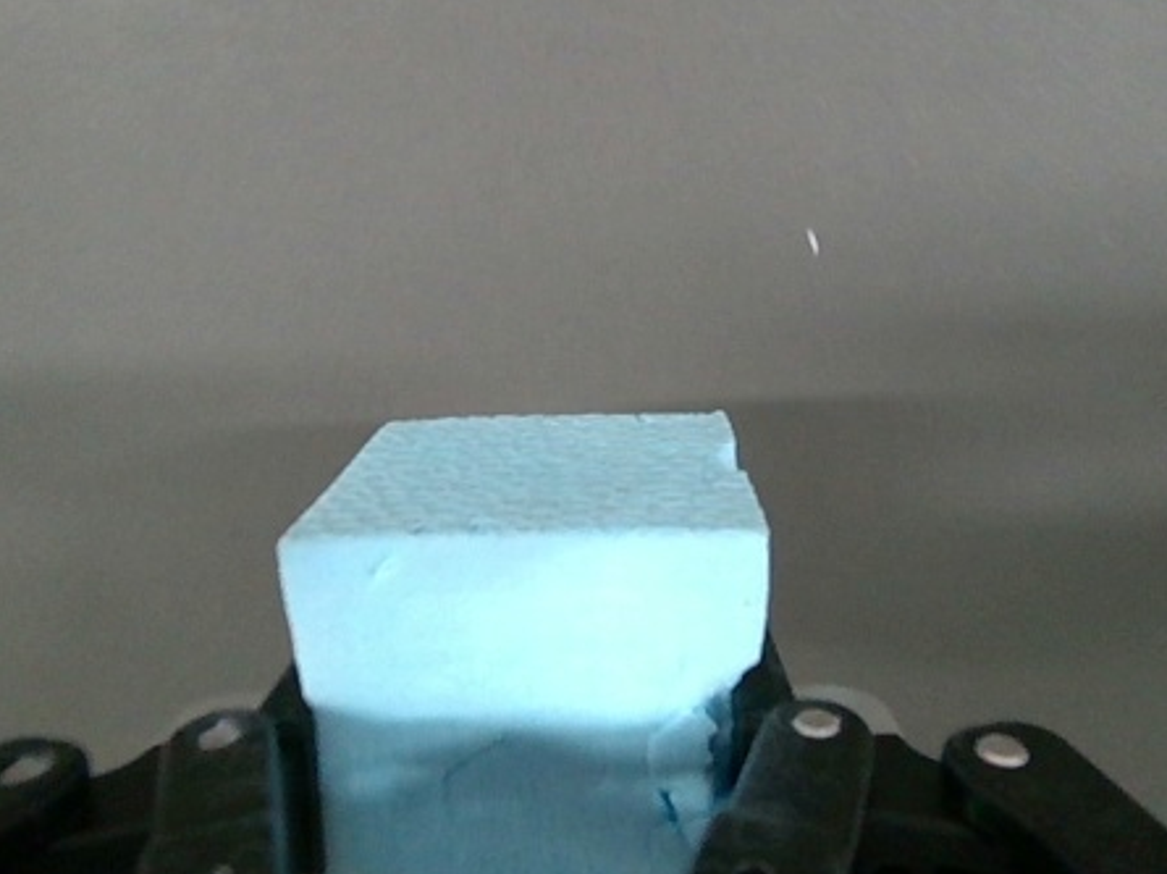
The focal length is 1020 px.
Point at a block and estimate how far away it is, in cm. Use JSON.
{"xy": [528, 599], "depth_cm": 11.4}
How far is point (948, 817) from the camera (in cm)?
10.7
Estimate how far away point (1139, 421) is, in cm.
25.3
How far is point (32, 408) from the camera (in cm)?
25.8
